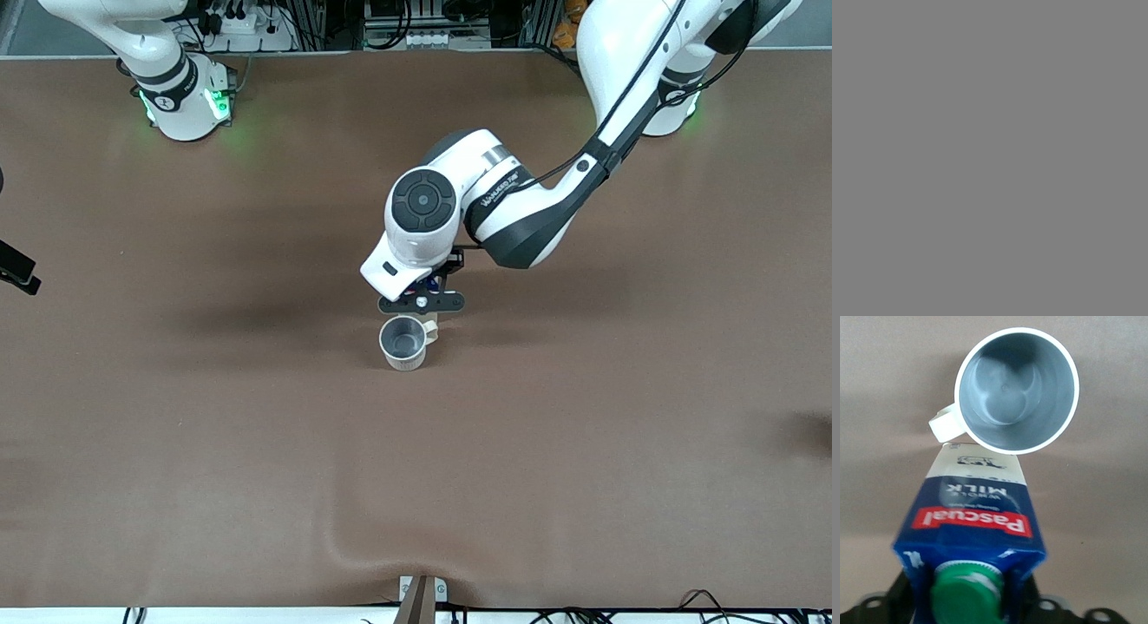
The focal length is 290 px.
Quick check: fingertips to the cream mug near (1015,389), along the approach axis, how far? Round it.
Answer: 13 cm
need to line the fingers up with the cream mug near (1015,389), which way, left or right?
Answer: right
Gripper-to-milk carton near (972,521) alignment offset, please. Round it.
Answer: right by 0 cm, then up by 4 cm
I want to know the distance between the gripper fingertips and the green cap near (968,606). Round it.
Answer: 5 cm
up or down, gripper frame, gripper line to the cream mug near (1015,389), how far
Round it.
Answer: up by 14 cm
